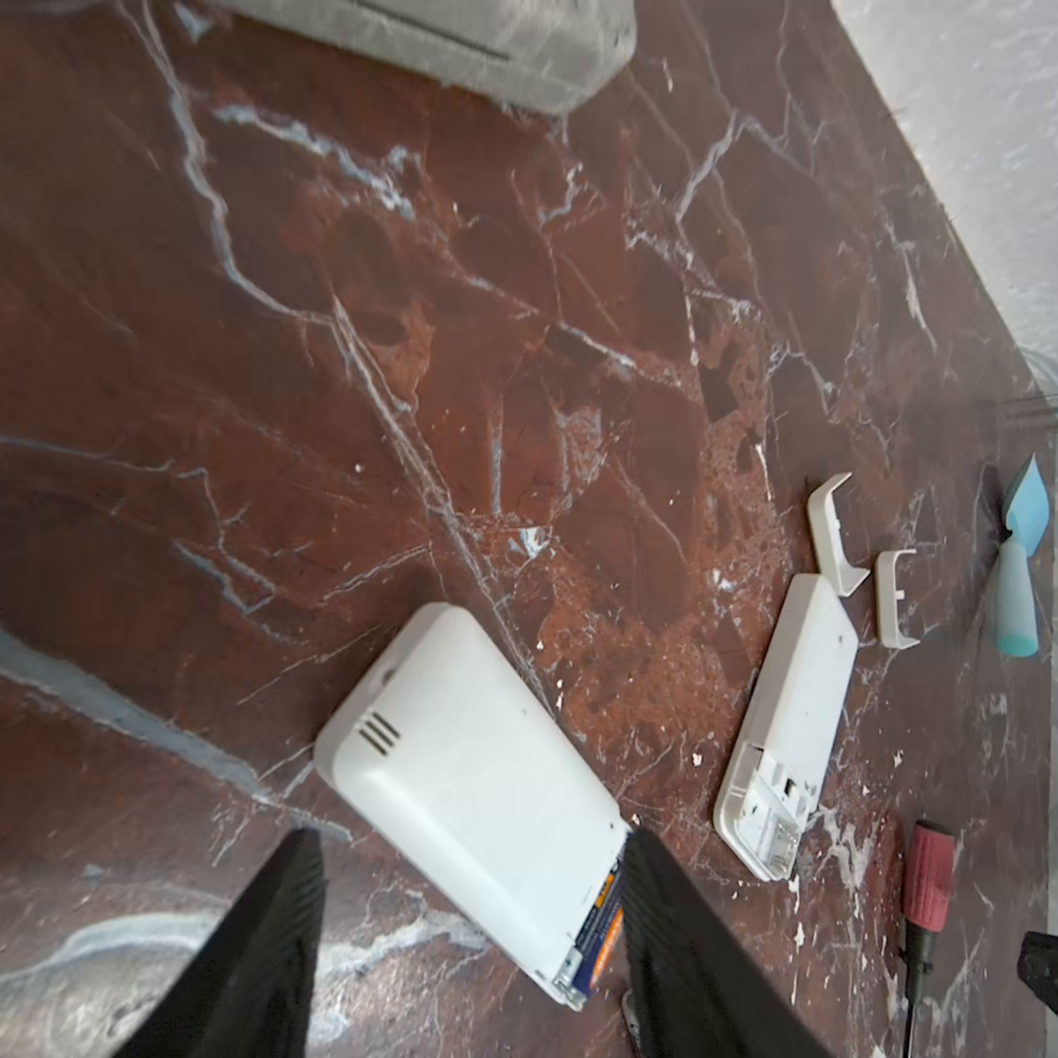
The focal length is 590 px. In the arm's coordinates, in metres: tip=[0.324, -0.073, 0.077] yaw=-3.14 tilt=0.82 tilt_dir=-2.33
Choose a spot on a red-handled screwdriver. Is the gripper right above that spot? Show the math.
Red-handled screwdriver: at (927, 887)
Where the gripper would land: (313, 771)
Gap right in the picture ≈ 0.383 m
Gap up in the picture ≈ -0.128 m
Picture right, in the arm's axes = (cos(yaw), sin(yaw)) = (cos(-3.14), sin(-3.14)) = (-1.000, -0.002)
Picture up, in the arm's axes = (-sin(yaw), cos(yaw)) = (0.002, -1.000)
Move = gap right × picture right + gap up × picture up = 0.383 × (-1.000, -0.002) + (-0.128) × (0.002, -1.000) = (-0.383, 0.127) m
Goal = tip + move = (0.324, -0.073) + (-0.383, 0.127) = (-0.059, 0.054) m
Length of the move = √((-0.383)² + 0.127²) = 0.404 m
Lined up (within 0.02 m)? 0.404 ≥ 0.02, so no
